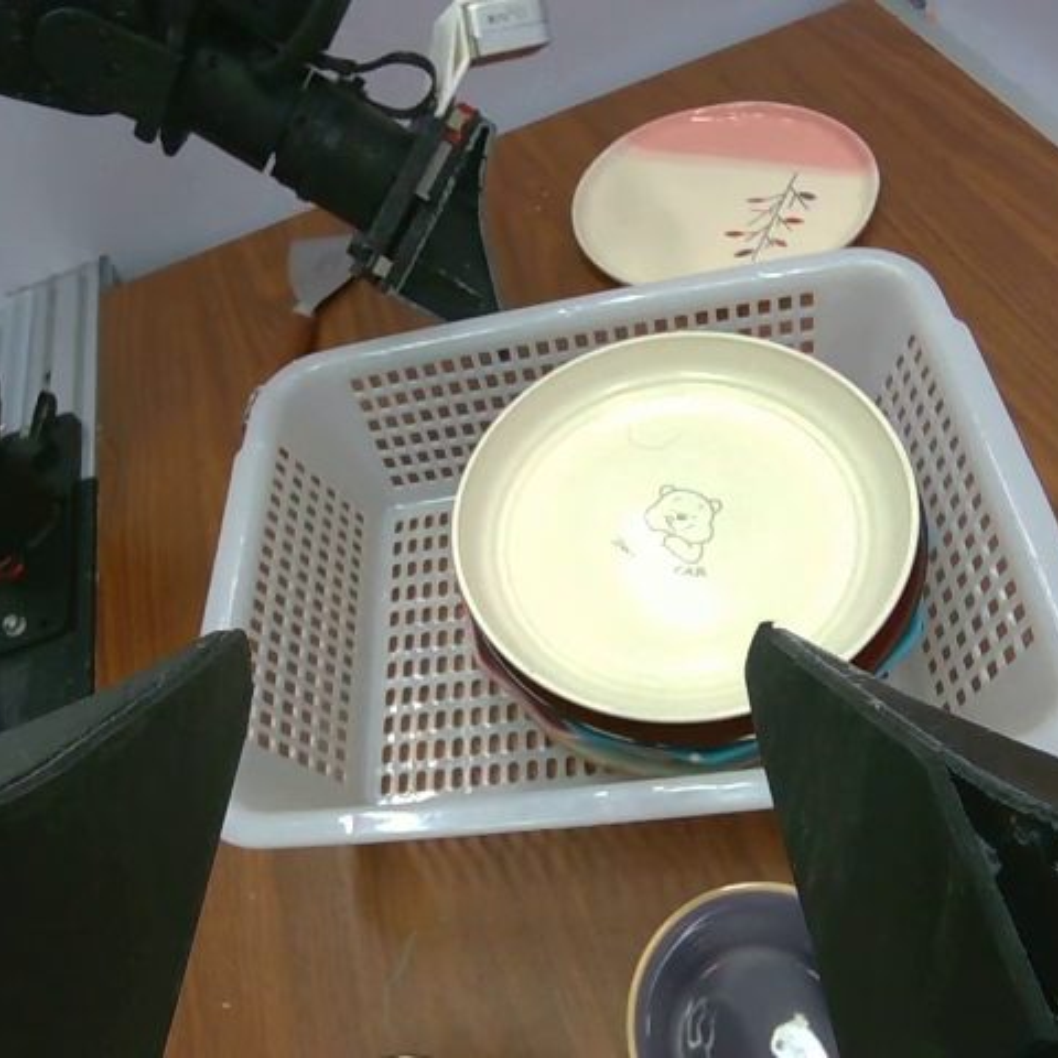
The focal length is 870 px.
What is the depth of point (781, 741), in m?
0.131
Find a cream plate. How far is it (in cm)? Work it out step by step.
Location: (686, 490)
Edge pixels: (483, 629), (882, 418)
Size in the image = sqrt((882 - 483)**2 + (629 - 418)**2) = 451 px
Real size ~ 19.5 cm
Distance = focal length * real size / size in the image = 870 * 19.5 / 451 = 37.6 cm
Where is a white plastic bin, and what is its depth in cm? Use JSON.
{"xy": [382, 739], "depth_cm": 45.3}
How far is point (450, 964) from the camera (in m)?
0.391
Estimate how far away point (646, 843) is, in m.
0.399
